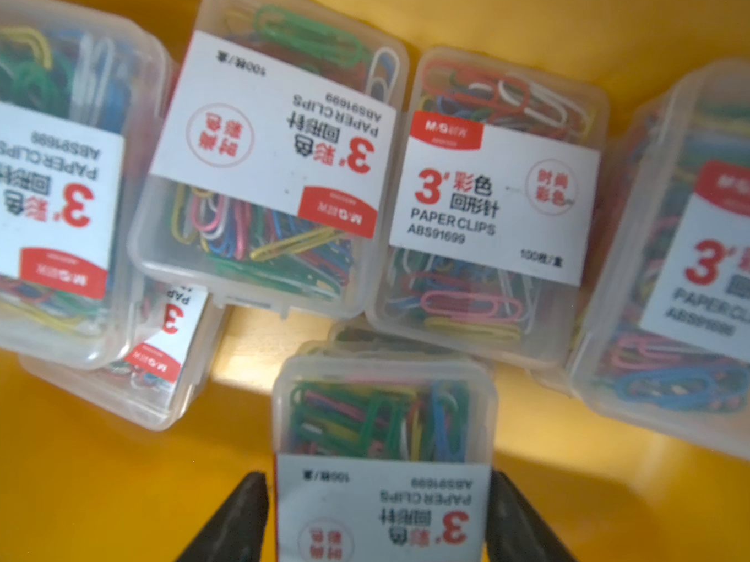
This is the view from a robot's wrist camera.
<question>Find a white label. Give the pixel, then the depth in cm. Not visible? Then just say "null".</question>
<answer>[493, 205], 9.0cm</answer>
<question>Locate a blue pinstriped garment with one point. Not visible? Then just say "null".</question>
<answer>null</answer>
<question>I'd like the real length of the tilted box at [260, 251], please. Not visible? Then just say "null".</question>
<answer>7.0cm, roughly.</answer>
